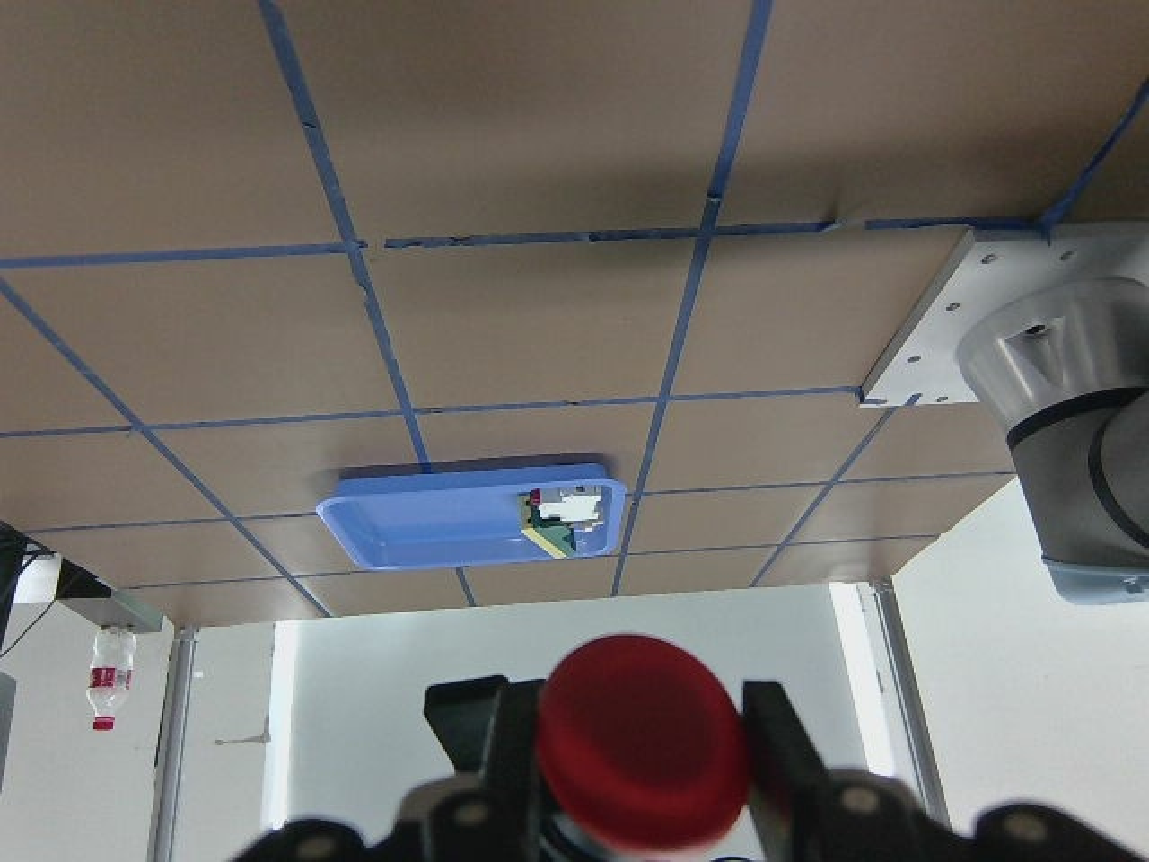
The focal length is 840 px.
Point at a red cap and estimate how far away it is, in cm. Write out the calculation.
Location: (640, 746)
Edge pixels: (537, 745), (744, 745)
Span in pixels = 744 - 537 = 207 px
True span ≈ 3.6 cm
Depth = focal length × true span / span in pixels = 840 × 3.6 / 207 = 14.6 cm
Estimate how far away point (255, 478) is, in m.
0.870
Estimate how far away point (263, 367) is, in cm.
68.0
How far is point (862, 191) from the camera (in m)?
0.550
